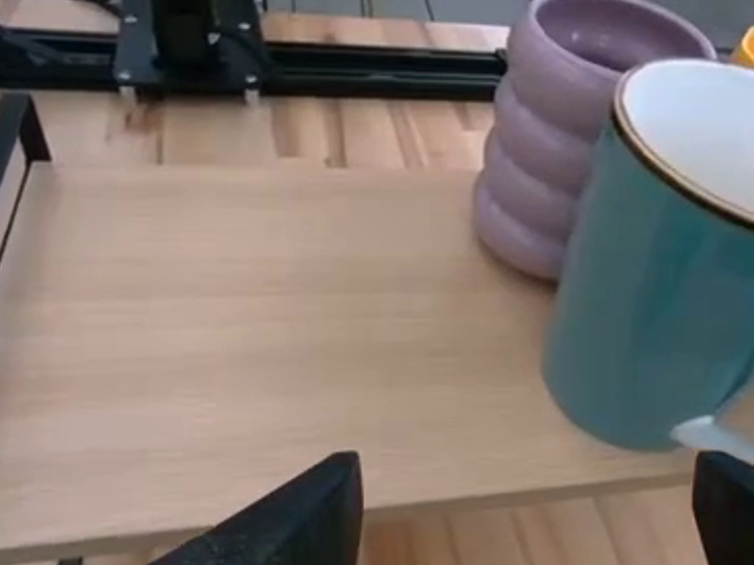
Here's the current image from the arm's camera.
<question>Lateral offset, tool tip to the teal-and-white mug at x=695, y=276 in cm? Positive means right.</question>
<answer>5.4</answer>
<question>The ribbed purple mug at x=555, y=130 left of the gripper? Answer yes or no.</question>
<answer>no</answer>
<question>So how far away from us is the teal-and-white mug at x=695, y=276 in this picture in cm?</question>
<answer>19.4</answer>
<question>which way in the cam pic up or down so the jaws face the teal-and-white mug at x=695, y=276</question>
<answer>up</answer>
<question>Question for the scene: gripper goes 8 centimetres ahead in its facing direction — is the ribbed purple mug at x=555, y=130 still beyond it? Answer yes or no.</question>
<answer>yes</answer>
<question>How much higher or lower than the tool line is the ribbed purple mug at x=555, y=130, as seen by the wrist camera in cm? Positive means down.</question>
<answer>-4.8</answer>
